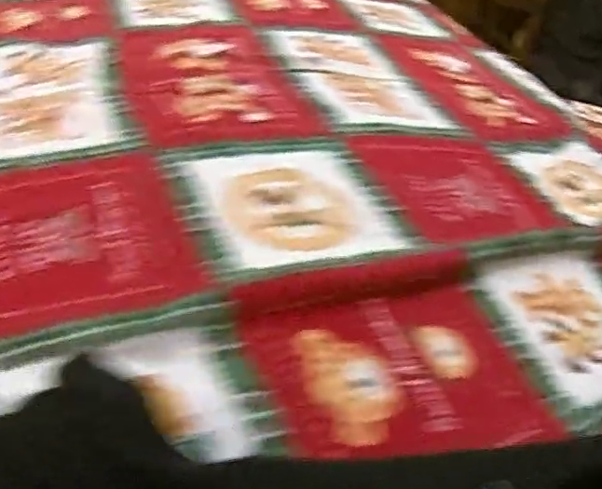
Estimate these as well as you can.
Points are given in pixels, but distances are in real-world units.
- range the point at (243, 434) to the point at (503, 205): 18.7 cm.
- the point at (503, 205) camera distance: 28.2 cm.
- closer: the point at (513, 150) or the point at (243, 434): The point at (243, 434).
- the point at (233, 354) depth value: 18.3 cm.
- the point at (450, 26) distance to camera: 50.8 cm.
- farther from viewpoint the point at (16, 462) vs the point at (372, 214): The point at (372, 214).
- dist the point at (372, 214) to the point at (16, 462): 17.9 cm.
